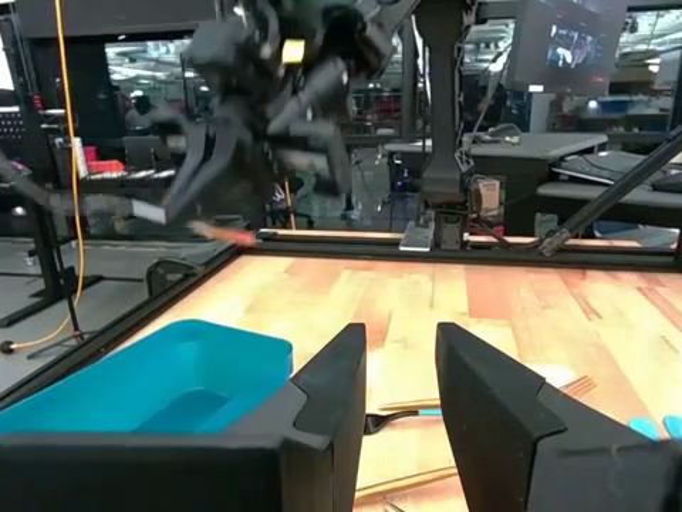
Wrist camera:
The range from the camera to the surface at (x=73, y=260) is 3105 mm.
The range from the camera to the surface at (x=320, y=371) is 77 mm.
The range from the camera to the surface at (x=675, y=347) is 468 mm.
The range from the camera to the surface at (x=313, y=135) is 307 mm.
